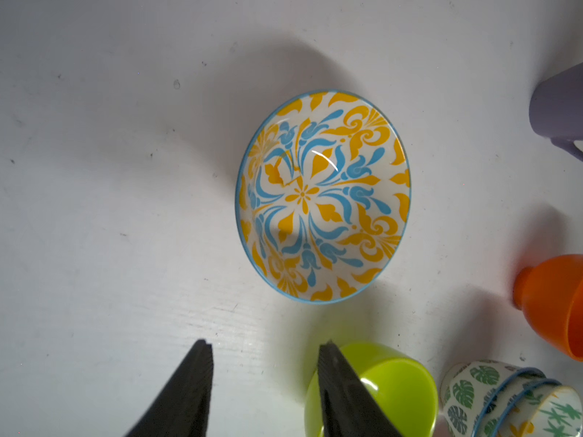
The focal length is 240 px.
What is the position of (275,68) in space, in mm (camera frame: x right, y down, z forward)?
(-13, -104, 179)

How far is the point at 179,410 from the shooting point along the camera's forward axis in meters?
0.062

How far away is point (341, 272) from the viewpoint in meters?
0.181

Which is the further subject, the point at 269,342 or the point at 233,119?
the point at 269,342

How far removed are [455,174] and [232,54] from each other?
24.0 cm

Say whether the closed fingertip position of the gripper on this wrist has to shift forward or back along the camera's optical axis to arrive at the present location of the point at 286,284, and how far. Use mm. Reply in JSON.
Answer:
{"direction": "forward", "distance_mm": 59}

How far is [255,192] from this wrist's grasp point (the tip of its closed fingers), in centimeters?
10.3

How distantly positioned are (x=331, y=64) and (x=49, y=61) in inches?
7.33

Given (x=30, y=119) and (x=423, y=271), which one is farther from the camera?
(x=423, y=271)

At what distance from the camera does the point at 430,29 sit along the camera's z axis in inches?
8.99

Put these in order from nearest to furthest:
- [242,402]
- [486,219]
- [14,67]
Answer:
1. [14,67]
2. [242,402]
3. [486,219]

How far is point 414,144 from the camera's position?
24.1 centimetres

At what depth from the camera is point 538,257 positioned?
349mm

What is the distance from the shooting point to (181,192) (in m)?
0.164

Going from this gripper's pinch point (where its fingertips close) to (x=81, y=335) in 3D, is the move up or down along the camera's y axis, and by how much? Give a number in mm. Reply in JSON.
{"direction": "down", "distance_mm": 24}

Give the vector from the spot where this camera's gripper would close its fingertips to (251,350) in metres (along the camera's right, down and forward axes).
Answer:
(-0.024, 0.054, 0.108)

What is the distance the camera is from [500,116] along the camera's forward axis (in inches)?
11.07

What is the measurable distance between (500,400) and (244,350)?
239 millimetres

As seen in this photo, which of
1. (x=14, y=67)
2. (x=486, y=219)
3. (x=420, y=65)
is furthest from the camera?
(x=486, y=219)

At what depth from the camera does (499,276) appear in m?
0.322

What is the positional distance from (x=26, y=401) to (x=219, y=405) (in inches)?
5.09

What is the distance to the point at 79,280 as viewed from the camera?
146 mm

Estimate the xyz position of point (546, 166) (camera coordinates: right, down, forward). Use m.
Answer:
(0.307, -0.060, 0.327)

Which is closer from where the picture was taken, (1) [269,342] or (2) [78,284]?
(2) [78,284]

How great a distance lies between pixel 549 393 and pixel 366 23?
1.096ft

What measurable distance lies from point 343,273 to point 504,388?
0.685ft

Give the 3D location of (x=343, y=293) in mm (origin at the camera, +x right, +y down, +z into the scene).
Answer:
(34, 47, 170)
